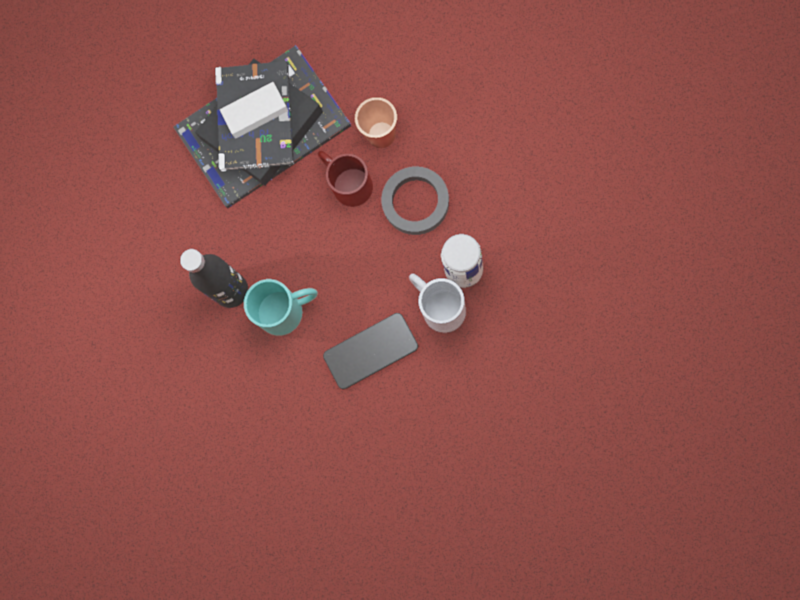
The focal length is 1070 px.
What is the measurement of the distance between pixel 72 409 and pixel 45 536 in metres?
0.206

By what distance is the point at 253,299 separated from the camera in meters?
1.702

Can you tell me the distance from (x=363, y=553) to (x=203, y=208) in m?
0.626

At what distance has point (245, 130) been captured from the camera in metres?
1.731

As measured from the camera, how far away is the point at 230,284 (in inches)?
65.12

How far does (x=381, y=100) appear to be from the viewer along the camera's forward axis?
171.3cm

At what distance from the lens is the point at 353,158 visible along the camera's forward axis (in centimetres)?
171.8

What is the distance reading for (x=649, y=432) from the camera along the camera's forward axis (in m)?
1.661

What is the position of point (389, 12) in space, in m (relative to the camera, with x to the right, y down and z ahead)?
(-0.018, -0.491, 1.828)

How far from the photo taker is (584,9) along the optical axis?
1796 millimetres

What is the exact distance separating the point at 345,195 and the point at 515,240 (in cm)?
28.5

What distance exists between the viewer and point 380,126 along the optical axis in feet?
5.867

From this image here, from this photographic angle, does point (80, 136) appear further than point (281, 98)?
Yes

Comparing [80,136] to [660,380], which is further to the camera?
[80,136]

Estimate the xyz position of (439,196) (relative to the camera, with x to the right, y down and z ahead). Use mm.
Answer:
(64, -168, 1736)

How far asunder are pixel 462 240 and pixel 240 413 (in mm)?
459
